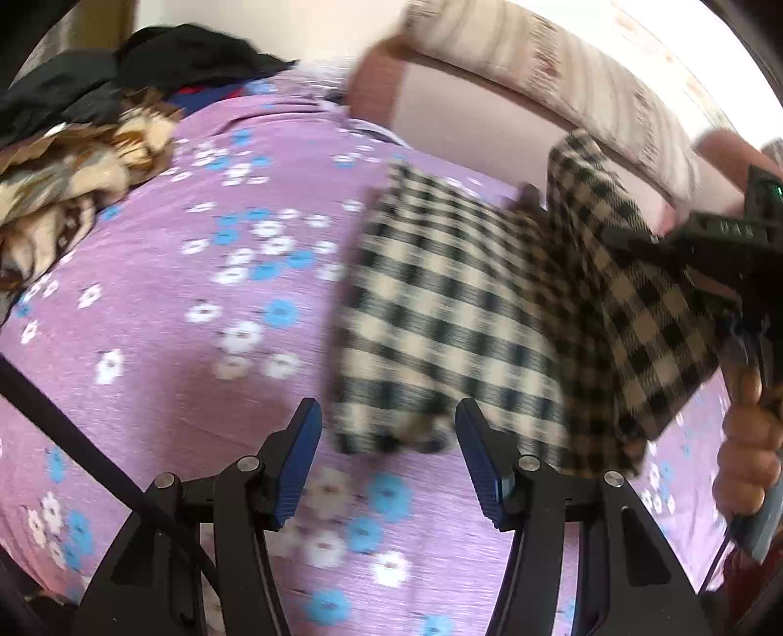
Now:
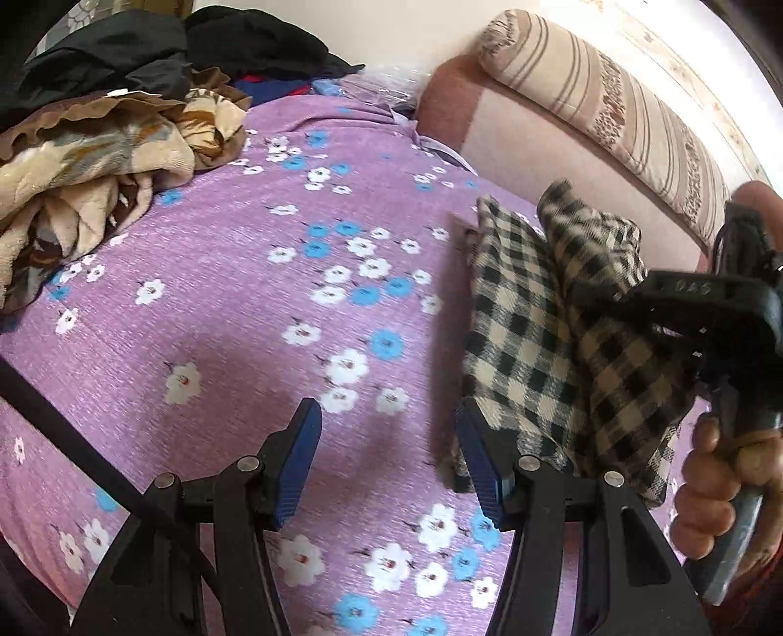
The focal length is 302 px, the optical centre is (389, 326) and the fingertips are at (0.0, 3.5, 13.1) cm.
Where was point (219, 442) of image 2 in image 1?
[133, 412]
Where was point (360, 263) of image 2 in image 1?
[265, 243]
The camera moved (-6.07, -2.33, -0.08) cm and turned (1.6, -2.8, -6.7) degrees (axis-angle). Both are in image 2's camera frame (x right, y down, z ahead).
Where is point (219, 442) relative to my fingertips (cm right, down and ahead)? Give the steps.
Match in image 1: (133, 412)
Lens distortion: too large to triangulate
Depth ≈ 13.0 cm
Right of the camera ≈ -8.8 cm
Down from the camera ≈ 6.0 cm
From the fingertips = (right, down, depth) - fingertips = (-8.8, 6.0, 13.0) - (0.0, 3.5, 13.1) = (-8.8, 2.5, -0.1) cm
Between the fingers? no
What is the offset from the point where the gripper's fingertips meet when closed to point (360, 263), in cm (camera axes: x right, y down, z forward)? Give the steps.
Match in image 1: (265, 243)
Lens distortion: too large to triangulate
Depth ≈ 23.7 cm
Right of the camera = (x - centre x) · depth / focal length = (360 - 389) · 23.7 / 302 = -2.3 cm
Down from the camera = (y - centre y) · depth / focal length = (263 - 326) · 23.7 / 302 = -4.9 cm
From the fingertips = (right, down, depth) - fingertips = (-2.3, -4.9, 23.7) - (0.0, 3.5, 13.1) = (-2.3, -8.4, 10.6) cm
Between the fingers? no
